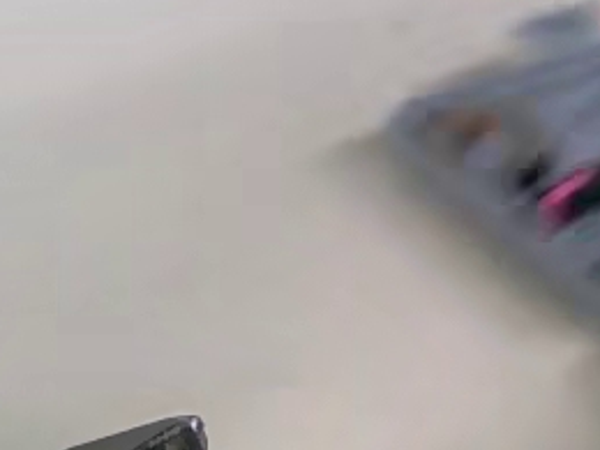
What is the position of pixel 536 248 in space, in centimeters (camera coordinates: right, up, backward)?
(7.0, -0.7, -26.4)

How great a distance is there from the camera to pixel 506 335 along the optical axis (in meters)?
0.246

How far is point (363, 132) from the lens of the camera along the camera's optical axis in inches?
13.06

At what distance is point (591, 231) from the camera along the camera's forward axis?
266 mm

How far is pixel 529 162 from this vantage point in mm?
297

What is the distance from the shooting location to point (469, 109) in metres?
0.326

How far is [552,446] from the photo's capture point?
0.704ft

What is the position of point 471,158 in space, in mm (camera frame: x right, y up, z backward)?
(57, 22, -299)

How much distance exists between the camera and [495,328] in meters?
0.248

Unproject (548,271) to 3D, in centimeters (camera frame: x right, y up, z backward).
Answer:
(7.3, -1.3, -26.1)

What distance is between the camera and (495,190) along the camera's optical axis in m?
0.284

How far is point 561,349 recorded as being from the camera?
0.242 metres

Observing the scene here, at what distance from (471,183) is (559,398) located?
84mm
